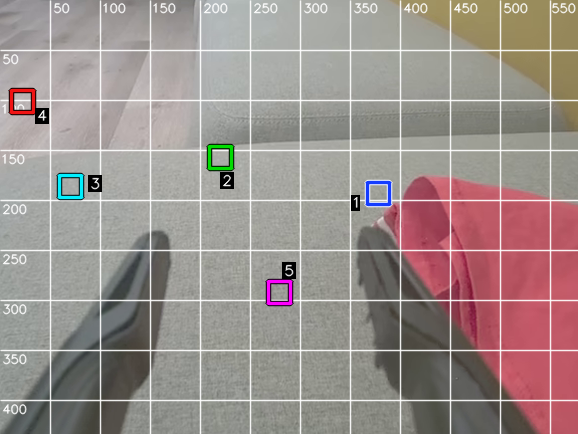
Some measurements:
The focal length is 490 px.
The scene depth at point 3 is 42.6cm.
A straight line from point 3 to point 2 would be 14.2cm long.
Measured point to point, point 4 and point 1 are 159.6cm apart.
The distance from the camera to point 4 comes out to 159.8cm.
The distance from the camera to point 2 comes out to 47.8cm.
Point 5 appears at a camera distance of 30.5cm.
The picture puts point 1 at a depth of 40.3cm.
